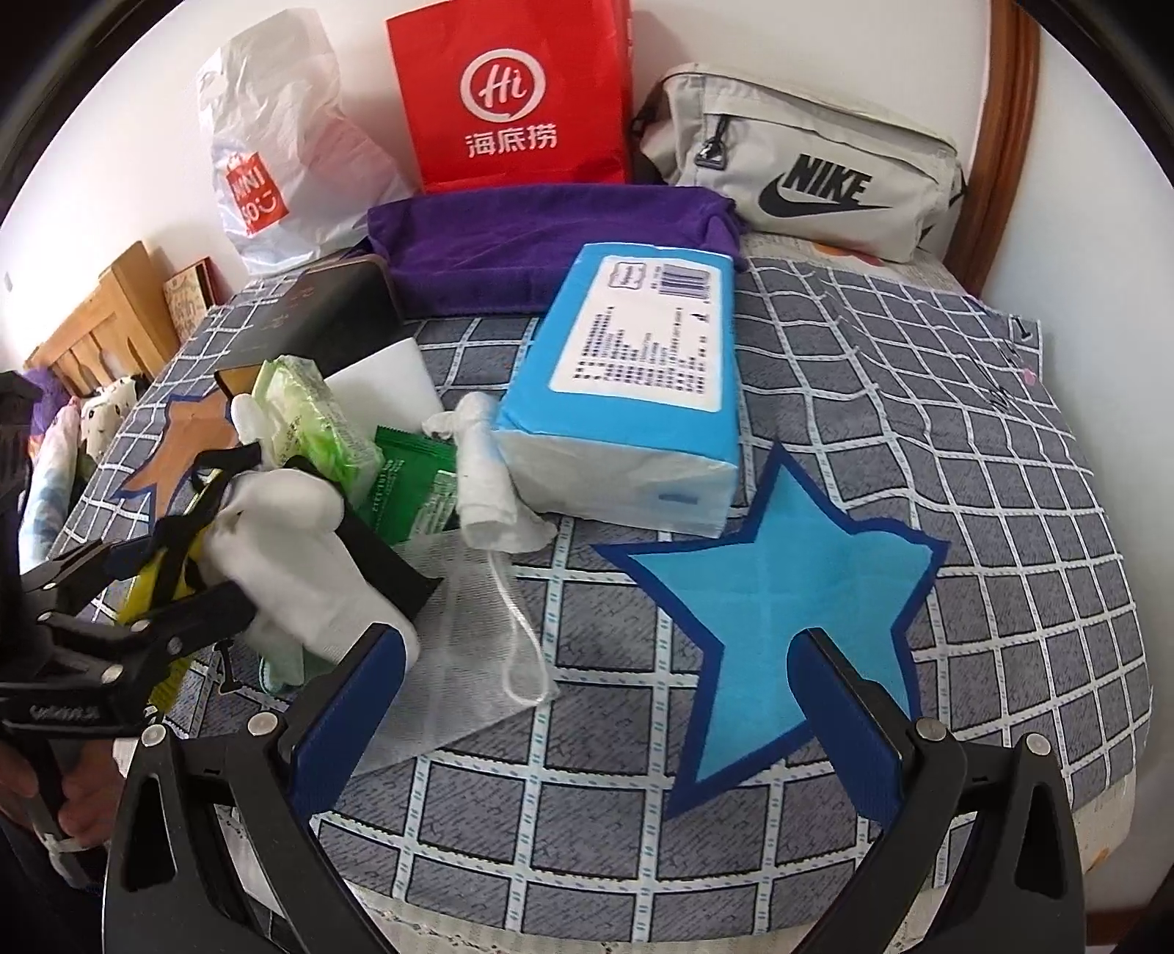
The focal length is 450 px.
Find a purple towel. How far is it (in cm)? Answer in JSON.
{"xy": [478, 249], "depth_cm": 35.5}
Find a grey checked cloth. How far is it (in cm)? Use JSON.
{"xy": [915, 405], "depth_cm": 22.7}
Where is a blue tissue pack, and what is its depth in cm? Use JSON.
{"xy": [617, 419], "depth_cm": 15.7}
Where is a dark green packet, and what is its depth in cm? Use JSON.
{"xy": [409, 501], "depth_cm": 18.9}
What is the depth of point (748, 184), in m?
0.34
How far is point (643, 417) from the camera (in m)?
0.16
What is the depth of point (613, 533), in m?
0.19
